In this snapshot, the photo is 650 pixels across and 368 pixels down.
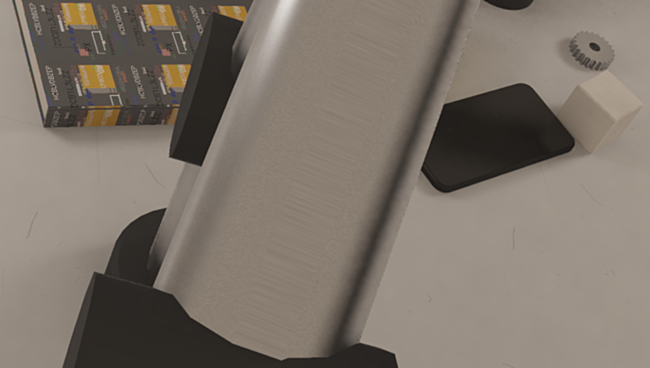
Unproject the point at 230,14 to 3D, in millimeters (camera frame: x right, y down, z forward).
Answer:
(-75, -134, 996)

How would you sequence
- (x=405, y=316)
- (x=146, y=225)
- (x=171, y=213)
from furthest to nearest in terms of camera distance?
1. (x=405, y=316)
2. (x=146, y=225)
3. (x=171, y=213)

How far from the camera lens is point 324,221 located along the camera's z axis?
13.98 inches

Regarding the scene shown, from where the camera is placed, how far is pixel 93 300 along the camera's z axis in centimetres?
33.8

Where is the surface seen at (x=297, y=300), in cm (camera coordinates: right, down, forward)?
(-0.8, 3.2, 34.9)

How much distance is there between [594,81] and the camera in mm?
1061

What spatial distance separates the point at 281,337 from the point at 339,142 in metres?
0.058

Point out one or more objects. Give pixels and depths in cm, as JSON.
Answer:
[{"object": "gear", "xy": [592, 50], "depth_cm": 114.7}]

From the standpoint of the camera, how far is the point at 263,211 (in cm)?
35.4

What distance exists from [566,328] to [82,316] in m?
0.631

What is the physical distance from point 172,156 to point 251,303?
1.132ft

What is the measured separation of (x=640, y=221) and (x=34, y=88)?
49.9cm

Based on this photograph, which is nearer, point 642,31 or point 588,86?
point 588,86

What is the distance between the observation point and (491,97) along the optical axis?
1061 mm

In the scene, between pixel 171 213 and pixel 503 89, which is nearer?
pixel 171 213

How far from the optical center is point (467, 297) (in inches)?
36.30

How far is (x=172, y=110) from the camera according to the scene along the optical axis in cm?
91.8

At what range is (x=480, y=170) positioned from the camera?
39.36 inches
